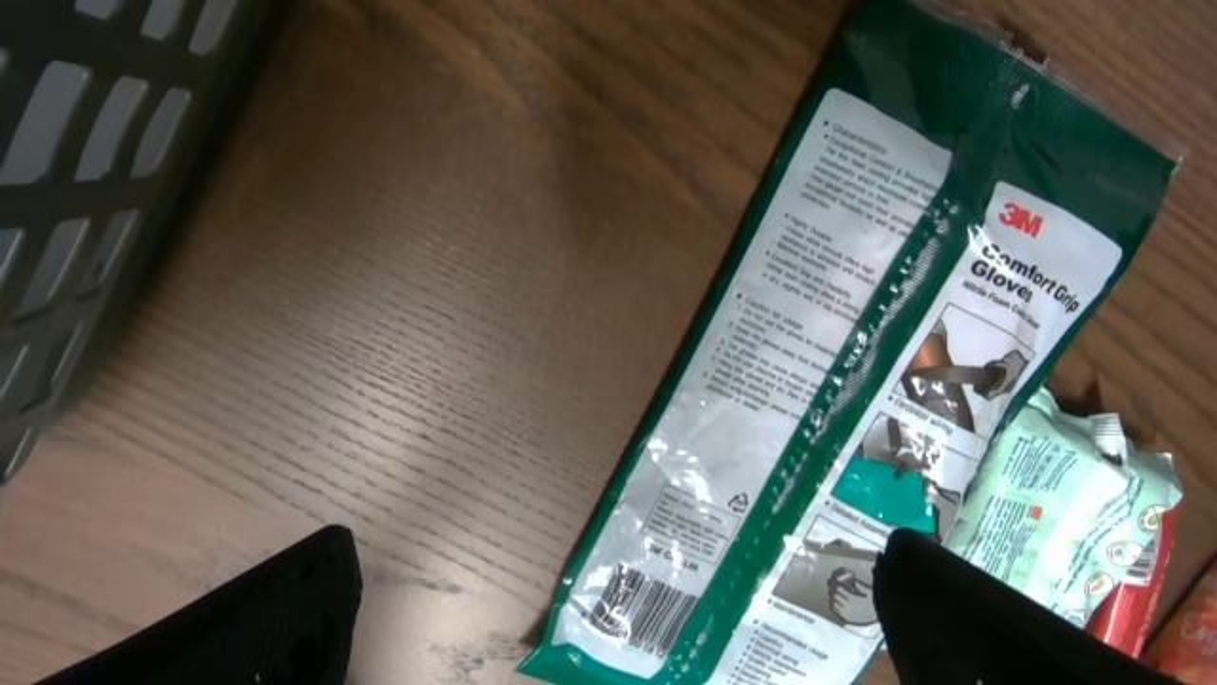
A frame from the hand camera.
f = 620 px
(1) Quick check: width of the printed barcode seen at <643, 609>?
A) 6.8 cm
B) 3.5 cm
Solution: B
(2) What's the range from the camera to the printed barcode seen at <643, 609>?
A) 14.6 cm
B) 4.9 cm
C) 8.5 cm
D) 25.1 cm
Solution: D
